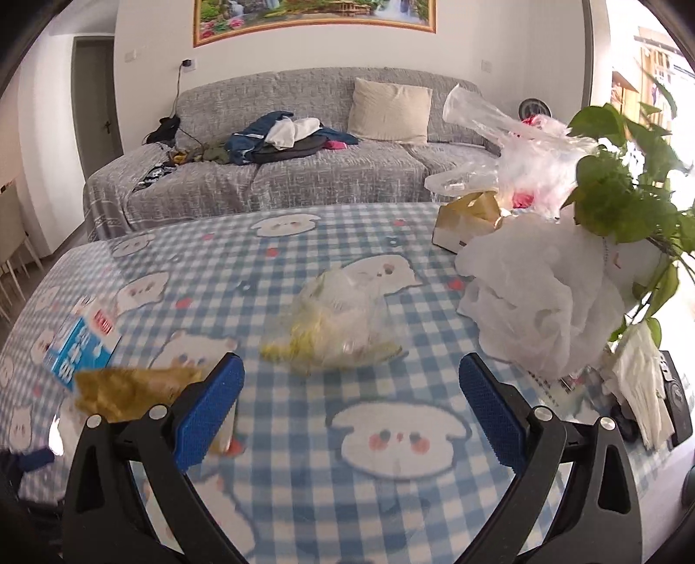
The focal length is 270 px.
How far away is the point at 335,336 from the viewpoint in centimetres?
17.2

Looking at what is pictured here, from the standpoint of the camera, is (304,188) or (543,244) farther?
(304,188)

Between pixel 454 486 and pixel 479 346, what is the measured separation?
0.143 metres

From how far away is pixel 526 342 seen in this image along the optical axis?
216 millimetres

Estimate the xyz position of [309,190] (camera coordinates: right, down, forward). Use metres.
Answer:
(-0.164, -0.334, 0.925)

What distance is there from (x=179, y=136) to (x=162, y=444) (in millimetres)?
1720

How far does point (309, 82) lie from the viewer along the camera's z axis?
1.180m

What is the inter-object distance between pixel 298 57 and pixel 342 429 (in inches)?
69.93

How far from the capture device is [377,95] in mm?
1156

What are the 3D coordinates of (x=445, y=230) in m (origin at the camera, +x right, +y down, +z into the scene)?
(0.130, -0.075, 0.367)

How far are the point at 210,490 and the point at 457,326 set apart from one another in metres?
0.277

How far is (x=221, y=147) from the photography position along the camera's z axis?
1078mm

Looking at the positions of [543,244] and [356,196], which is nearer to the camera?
[543,244]

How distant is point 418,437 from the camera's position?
17.9 centimetres

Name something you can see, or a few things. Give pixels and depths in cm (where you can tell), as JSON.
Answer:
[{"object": "carton", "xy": [81, 347]}, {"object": "bunched white plastic bag", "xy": [543, 295], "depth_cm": 22.7}, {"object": "green plant", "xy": [621, 182]}]

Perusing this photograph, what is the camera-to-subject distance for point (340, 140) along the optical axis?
1133 millimetres

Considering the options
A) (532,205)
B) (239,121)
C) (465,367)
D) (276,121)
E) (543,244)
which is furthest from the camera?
(239,121)

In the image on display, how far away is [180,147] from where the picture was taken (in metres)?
1.167
